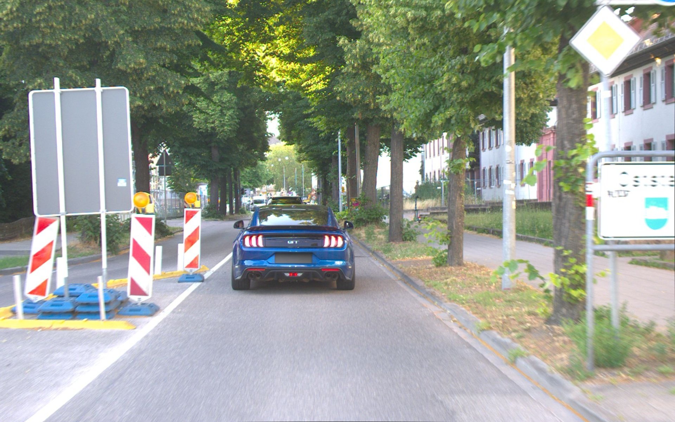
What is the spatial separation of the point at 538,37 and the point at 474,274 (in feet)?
32.7

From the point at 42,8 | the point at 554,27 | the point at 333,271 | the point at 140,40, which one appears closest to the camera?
the point at 554,27

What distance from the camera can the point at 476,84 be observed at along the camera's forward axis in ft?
65.4

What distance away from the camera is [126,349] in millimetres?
11785

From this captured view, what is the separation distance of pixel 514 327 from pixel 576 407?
12.9 ft

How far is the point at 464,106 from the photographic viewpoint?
68.9ft

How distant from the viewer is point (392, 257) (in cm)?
2709

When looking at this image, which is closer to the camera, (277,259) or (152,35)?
(277,259)

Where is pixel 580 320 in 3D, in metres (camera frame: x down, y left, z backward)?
(1.09, -2.36, -11.62)

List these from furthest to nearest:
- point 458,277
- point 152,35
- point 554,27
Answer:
point 152,35, point 458,277, point 554,27

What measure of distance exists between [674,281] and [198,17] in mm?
18613

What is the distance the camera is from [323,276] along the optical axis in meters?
17.5

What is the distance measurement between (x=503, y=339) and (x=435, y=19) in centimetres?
833

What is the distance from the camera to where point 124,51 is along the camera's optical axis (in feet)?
108

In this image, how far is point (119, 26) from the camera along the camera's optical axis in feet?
103

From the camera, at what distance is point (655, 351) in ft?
33.3

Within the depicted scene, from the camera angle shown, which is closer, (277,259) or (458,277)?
(277,259)

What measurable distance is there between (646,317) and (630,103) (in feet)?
145

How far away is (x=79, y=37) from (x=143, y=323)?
17.8 metres

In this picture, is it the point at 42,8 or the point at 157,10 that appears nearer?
the point at 42,8

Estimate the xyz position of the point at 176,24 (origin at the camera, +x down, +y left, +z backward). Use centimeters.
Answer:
(-588, 515, -3911)

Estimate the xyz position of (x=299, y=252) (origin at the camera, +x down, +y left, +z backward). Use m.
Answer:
(0.66, 0.52, -17.49)

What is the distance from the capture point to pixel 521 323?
12.9m
